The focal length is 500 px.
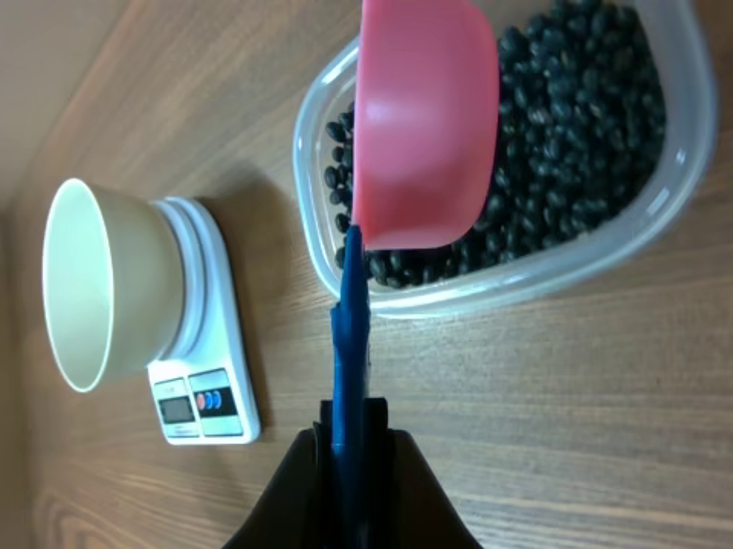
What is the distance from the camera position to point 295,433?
1.197ft

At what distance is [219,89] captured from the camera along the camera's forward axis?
1.368 ft

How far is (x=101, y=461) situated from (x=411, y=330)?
0.575 metres

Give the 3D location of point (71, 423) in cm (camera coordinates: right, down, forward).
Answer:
(-45.0, 22.7, 74.0)

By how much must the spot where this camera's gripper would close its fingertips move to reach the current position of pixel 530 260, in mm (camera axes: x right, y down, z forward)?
(57, -40, 73)

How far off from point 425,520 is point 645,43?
17.9 cm

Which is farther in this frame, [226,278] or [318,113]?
[226,278]

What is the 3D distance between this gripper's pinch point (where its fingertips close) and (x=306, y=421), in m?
0.274

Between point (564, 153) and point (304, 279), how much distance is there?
20.5 centimetres

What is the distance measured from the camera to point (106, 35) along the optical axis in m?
0.579

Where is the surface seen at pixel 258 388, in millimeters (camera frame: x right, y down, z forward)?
(-86, 91, 394)

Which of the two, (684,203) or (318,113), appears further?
(318,113)

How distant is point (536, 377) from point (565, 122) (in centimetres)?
11.7

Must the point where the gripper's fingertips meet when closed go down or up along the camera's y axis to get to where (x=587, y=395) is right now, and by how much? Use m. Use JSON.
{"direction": "down", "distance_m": 0.019}

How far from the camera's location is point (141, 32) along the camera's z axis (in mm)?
518

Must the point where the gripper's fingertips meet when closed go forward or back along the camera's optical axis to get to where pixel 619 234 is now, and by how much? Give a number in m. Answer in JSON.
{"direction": "forward", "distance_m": 0.053}

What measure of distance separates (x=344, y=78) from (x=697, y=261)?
0.163 m

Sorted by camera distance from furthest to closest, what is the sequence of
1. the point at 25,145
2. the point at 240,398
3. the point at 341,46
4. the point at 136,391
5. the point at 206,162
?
1. the point at 25,145
2. the point at 136,391
3. the point at 206,162
4. the point at 240,398
5. the point at 341,46

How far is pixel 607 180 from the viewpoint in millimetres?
182

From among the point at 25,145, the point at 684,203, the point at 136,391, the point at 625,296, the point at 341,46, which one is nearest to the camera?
the point at 684,203

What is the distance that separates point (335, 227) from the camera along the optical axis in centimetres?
23.2

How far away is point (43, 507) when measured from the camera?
34.47 inches

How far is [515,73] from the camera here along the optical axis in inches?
8.09

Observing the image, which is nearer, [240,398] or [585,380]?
[585,380]

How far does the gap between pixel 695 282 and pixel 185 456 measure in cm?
45.9

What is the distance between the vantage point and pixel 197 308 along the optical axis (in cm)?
38.8

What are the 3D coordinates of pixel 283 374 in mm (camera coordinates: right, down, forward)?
(-63, 75, 372)
